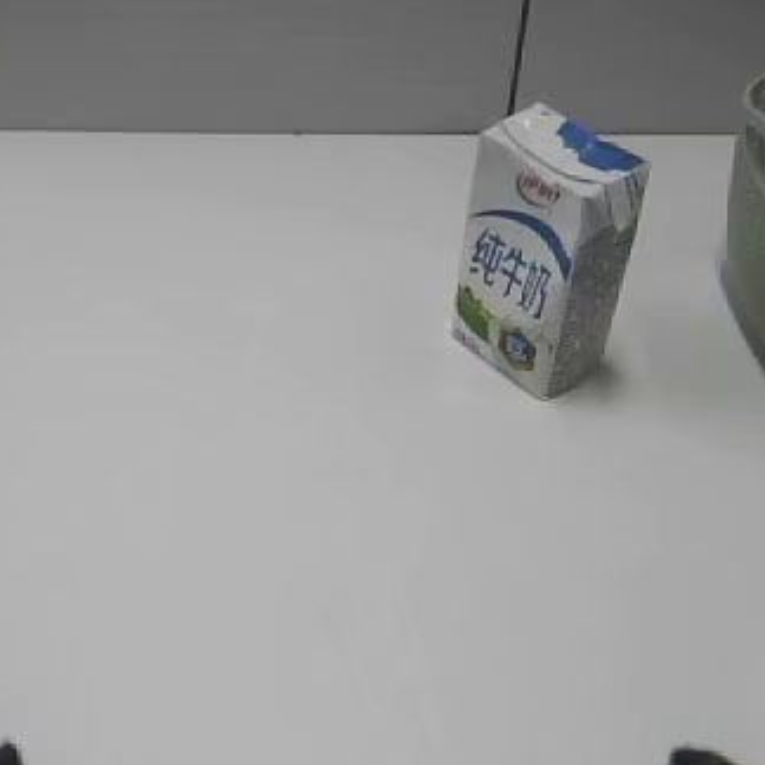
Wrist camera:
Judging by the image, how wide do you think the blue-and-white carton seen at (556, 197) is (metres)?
roughly 0.071 m

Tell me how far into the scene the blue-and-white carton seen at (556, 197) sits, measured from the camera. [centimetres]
roughly 46.1 cm

